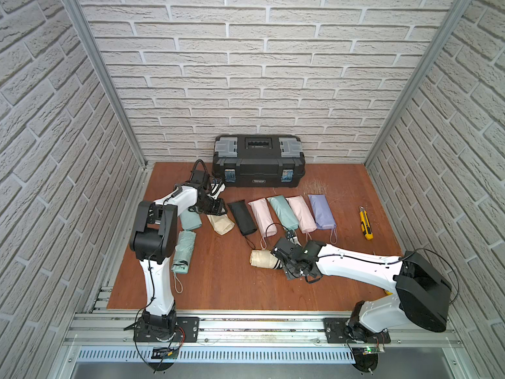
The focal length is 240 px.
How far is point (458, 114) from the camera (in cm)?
73.6
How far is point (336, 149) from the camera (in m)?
1.213
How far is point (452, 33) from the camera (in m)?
0.767
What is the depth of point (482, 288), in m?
0.664
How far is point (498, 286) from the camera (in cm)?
62.3
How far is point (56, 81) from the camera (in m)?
0.679
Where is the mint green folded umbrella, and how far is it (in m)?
(186, 239), 0.910 m
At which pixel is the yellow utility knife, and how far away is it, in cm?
(366, 226), 98.1 cm
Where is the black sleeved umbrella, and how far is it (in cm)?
(240, 211), 101.6 cm
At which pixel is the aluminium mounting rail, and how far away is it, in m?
(225, 339), 0.744 m
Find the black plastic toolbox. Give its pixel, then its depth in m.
(238, 161), 0.999 m
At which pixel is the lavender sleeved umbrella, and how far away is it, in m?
(324, 218), 0.994 m
